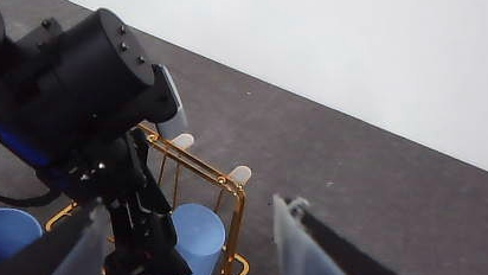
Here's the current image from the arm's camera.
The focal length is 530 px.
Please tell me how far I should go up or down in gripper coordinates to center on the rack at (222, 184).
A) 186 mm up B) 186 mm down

B

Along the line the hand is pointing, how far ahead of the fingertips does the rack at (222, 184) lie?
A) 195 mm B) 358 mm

B

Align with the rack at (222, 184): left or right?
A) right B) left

A

